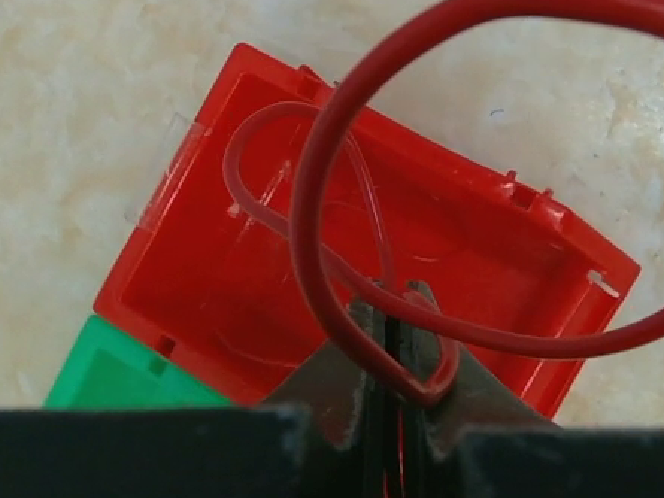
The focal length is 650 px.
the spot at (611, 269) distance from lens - 0.242 m
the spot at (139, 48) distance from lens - 0.344 m
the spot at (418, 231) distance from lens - 0.305 m
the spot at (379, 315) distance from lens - 0.116 m
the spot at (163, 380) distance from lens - 0.255 m
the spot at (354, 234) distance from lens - 0.311 m
